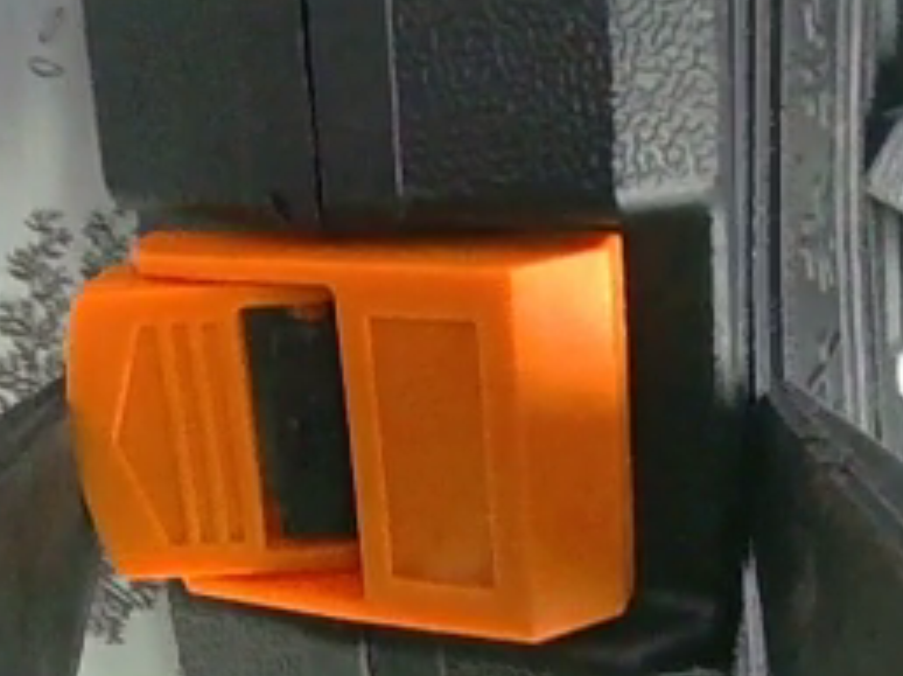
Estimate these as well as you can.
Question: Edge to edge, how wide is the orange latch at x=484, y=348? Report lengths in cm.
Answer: That'd be about 3.7 cm.

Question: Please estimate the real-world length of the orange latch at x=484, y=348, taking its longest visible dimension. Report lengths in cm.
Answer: 5.4 cm.

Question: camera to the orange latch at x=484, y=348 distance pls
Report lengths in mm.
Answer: Roughly 124 mm.

